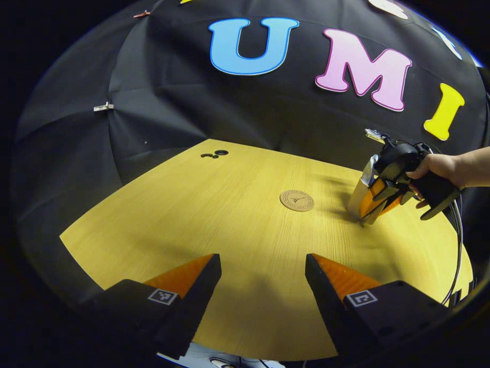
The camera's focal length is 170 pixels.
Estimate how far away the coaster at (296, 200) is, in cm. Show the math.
Physical span ≈ 9.2 cm
Edge pixels: (279, 197), (314, 203)
Span in pixels = √((314 - 279)² + (203 - 197)²) = 36 px
Distance = focal length × physical span / span in pixels = 170 × 9.2 / 36 = 43.4 cm
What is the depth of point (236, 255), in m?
0.258
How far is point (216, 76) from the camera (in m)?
0.508
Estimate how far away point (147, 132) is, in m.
0.573
